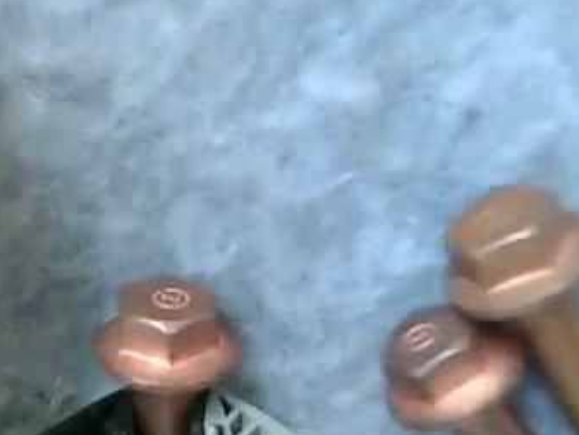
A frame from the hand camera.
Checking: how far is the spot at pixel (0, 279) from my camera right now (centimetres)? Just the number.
10.1
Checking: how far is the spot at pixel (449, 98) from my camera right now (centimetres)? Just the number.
10.2
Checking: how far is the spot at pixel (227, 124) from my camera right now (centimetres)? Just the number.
9.9
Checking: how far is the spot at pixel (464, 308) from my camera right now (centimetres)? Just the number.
10.1
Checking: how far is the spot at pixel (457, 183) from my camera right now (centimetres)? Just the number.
10.6
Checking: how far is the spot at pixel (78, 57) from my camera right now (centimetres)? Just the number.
9.4
